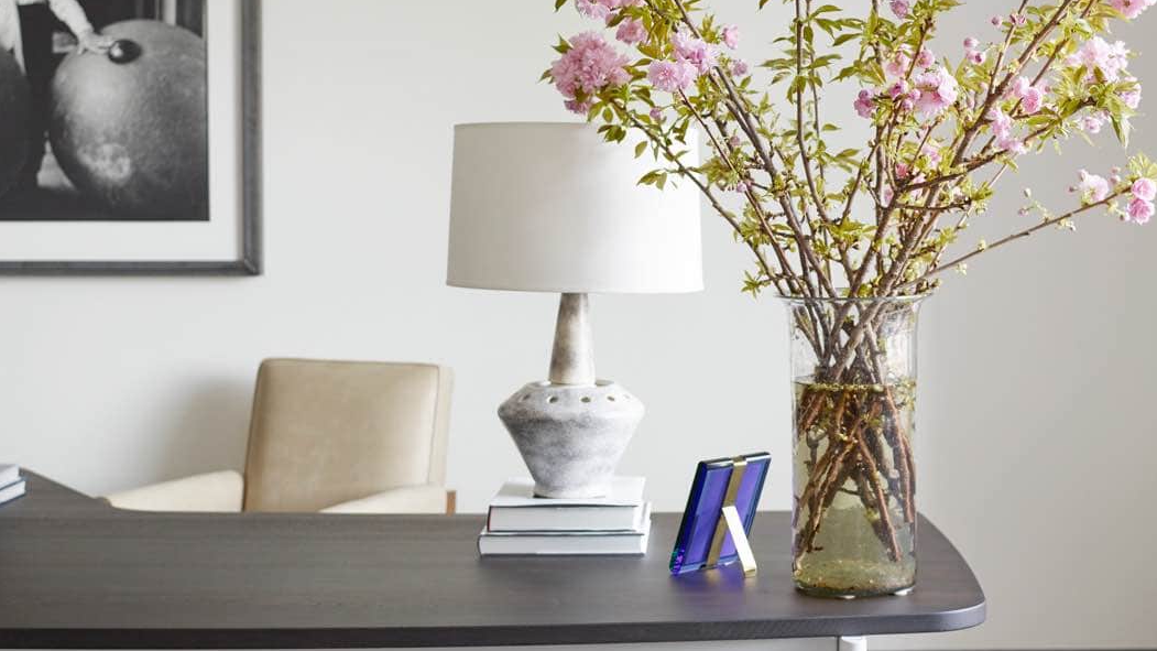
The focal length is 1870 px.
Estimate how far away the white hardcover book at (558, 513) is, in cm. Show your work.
Edge pixels: (488, 511), (648, 503)
Actual span ≈ 24.7 cm
Span in pixels = √((648 - 488)² + (511 - 503)²) = 160 px
Depth = focal length × actual span / span in pixels = 1870 × 24.7 / 160 = 288.7 cm
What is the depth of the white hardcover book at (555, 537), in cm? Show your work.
Edge pixels: (478, 551), (651, 528)
Actual span ≈ 26.8 cm
Span in pixels = √((651 - 478)² + (551 - 528)²) = 175 px
Depth = focal length × actual span / span in pixels = 1870 × 26.8 / 175 = 286.4 cm
